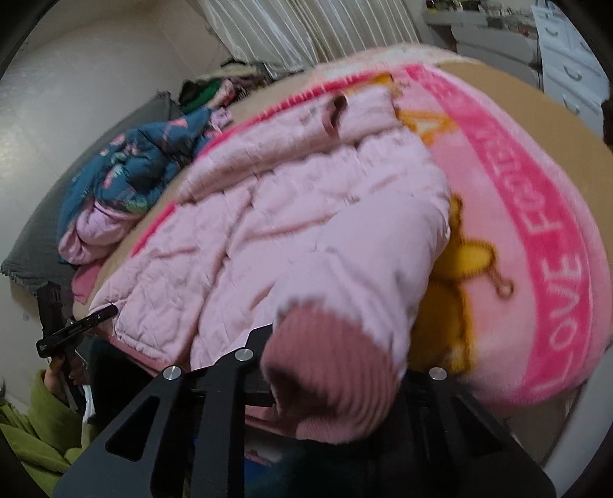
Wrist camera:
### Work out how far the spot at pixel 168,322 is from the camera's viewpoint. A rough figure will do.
28 centimeters.

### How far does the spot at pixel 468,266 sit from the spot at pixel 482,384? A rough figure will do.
10 centimeters.

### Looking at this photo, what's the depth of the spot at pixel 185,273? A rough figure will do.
31 centimeters.

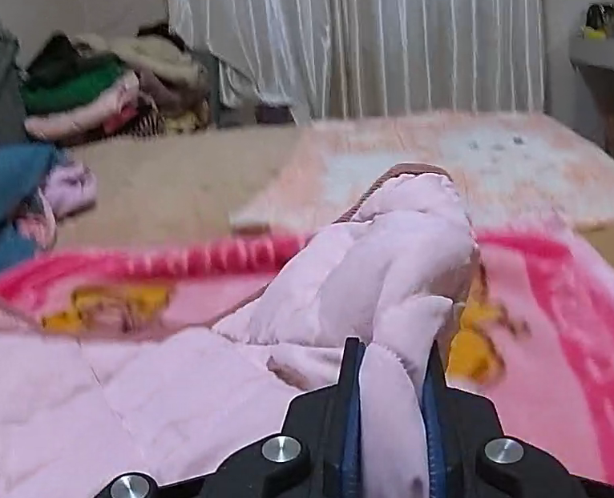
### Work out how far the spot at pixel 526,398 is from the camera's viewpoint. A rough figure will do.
37 centimeters.

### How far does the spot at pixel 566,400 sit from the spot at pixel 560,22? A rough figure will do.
270 centimeters.

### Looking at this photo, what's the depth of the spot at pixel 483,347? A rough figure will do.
45 centimeters.

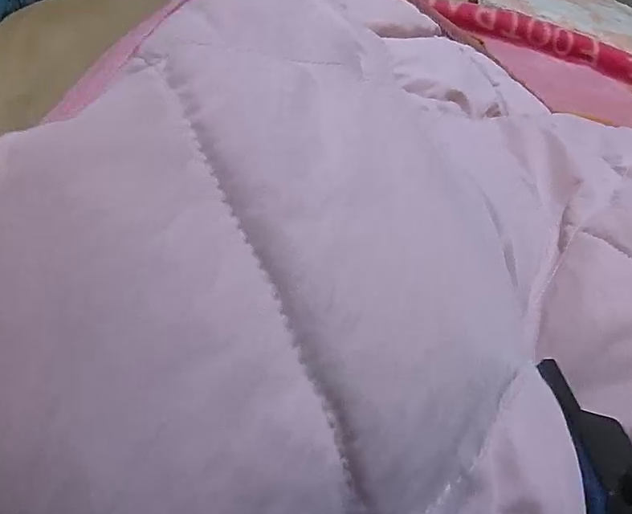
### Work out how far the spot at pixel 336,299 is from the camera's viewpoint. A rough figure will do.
7 centimeters.

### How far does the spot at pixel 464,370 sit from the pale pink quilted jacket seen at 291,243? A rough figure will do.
3 centimeters.

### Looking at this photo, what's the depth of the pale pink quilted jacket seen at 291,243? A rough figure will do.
7 centimeters.

